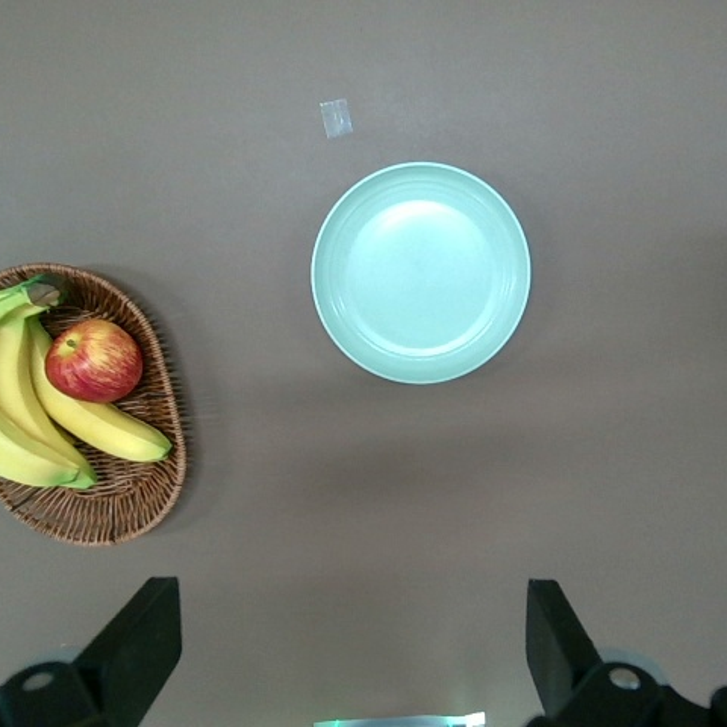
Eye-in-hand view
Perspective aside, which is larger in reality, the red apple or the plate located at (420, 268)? the plate
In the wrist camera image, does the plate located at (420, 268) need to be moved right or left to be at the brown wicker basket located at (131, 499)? left
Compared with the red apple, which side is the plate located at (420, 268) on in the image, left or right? right
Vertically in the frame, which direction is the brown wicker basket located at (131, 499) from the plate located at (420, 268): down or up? down
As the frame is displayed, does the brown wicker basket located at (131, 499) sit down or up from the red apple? down
